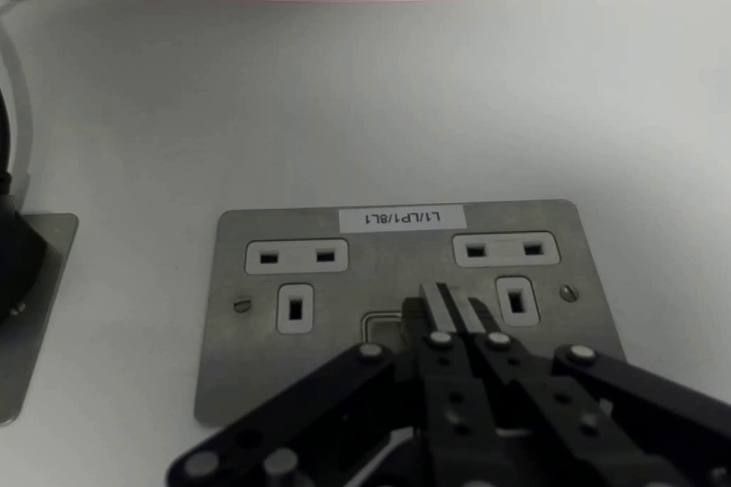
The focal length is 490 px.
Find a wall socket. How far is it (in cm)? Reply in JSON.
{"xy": [388, 267], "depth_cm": 18.9}
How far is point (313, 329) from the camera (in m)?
0.18
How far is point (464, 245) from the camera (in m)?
0.19
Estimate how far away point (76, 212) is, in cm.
20.7
